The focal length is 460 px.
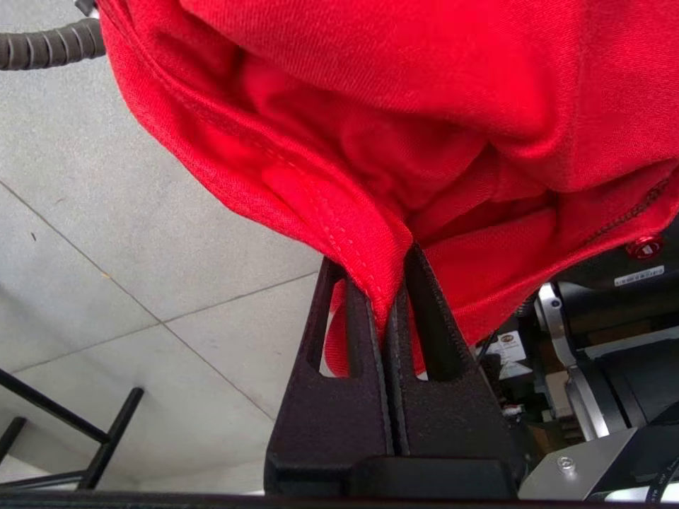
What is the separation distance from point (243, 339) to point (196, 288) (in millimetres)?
157

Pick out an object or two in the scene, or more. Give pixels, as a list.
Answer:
- red garment [414, 120]

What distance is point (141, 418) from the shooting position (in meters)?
1.155

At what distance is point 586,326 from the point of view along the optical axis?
501 millimetres

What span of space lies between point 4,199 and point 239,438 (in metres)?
0.840

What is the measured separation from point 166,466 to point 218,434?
317mm

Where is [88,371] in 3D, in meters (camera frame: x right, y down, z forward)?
(-0.552, 0.257, 0.993)

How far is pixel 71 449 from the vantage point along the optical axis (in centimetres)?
127.6

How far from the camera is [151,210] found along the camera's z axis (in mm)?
678

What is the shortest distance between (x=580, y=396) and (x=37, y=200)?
28.76 inches

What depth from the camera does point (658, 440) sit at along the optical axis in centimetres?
27.4

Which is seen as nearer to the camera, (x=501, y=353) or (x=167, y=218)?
(x=501, y=353)

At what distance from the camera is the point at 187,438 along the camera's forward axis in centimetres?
123.6

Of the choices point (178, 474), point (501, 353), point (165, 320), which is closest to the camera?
point (501, 353)

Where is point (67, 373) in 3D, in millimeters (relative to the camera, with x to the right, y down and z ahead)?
(-602, 263, 997)

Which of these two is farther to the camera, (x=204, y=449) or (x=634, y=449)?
(x=204, y=449)

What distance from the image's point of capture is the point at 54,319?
863mm

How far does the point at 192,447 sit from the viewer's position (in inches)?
50.13
